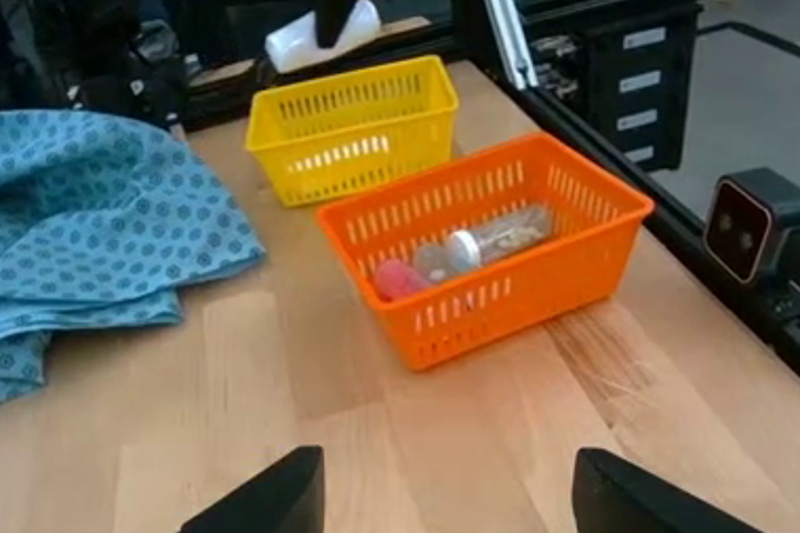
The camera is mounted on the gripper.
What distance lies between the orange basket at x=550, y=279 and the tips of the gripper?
about 26.8 cm

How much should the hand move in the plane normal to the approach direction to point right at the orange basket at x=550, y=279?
right by 7.8 cm, then down by 2.7 cm

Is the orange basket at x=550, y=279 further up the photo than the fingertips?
yes

